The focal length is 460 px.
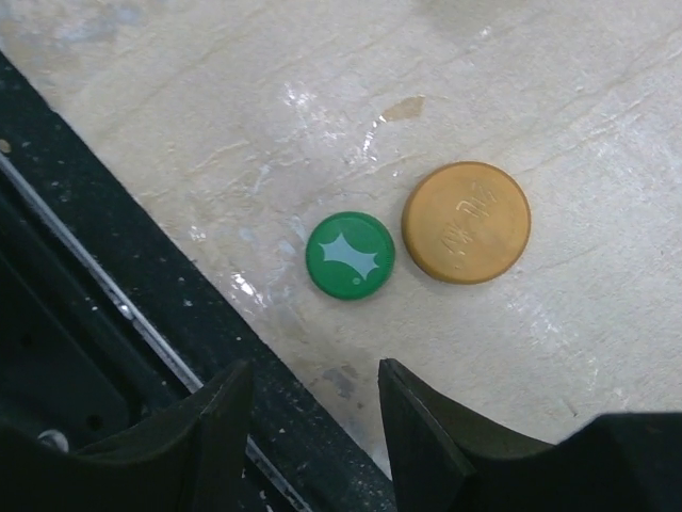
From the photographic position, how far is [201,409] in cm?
9.6

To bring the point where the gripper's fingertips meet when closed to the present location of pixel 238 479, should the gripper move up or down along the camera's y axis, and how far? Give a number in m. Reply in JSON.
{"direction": "down", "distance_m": 0.019}

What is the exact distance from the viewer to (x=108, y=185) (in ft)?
0.583

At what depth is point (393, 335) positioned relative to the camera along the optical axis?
164 mm

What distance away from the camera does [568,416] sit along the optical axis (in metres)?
0.157

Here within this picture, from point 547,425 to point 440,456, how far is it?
0.336 feet

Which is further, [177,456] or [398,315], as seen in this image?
[398,315]

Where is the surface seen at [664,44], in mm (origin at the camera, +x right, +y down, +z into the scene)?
(102, -67, 149)

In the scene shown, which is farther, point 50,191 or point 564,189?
point 50,191

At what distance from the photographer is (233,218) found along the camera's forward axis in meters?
0.169

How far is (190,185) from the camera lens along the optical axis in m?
0.170

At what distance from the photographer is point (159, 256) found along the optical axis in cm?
17.6

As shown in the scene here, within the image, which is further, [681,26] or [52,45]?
[52,45]

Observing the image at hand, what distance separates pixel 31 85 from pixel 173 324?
0.112 metres

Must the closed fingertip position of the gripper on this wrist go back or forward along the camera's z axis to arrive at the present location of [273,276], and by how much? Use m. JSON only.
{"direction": "forward", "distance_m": 0.022}

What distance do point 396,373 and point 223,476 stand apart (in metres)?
0.052

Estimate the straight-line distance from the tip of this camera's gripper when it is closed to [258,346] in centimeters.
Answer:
3.4

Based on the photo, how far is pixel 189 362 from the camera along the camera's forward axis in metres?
0.175

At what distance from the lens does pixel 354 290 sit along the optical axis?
6.04 inches

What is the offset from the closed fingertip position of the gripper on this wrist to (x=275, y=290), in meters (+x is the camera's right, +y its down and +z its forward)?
(-0.016, -0.025, 0.023)

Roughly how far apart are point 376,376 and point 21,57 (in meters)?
0.184

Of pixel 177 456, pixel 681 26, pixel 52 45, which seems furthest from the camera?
pixel 52 45

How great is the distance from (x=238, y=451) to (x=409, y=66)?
0.431ft

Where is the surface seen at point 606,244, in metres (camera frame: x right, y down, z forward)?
(0.087, -0.004, 0.154)

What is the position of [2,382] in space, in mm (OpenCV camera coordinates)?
(-131, 49, 171)

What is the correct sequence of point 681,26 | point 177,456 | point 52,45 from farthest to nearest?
point 52,45 → point 681,26 → point 177,456
